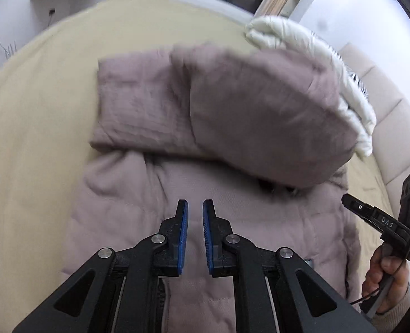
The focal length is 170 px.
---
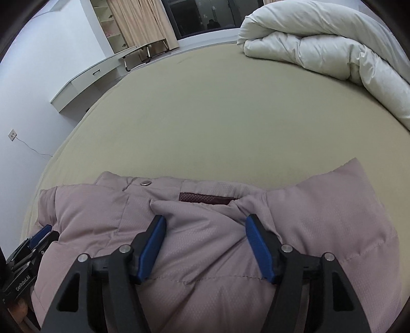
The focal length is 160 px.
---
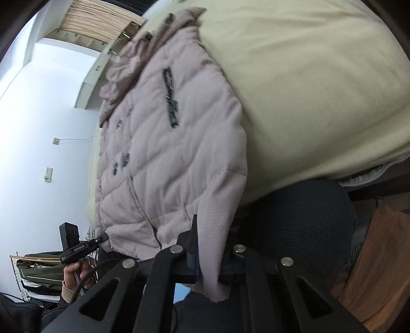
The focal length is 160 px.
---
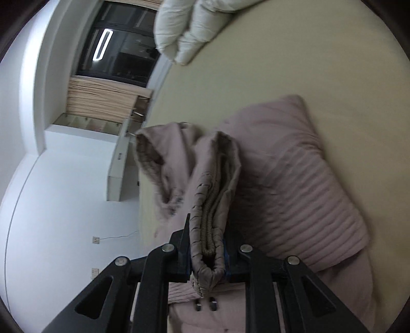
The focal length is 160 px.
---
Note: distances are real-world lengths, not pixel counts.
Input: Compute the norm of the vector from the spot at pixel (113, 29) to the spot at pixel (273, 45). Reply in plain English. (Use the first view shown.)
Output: Straight line: 0.797 metres.
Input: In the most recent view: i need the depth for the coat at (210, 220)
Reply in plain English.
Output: 0.092 metres, roughly.
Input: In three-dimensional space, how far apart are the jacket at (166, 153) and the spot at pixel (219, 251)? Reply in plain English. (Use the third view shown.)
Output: Roughly 0.128 metres in a straight line.
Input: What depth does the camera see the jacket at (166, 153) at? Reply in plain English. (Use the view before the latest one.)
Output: Its depth is about 0.175 metres.
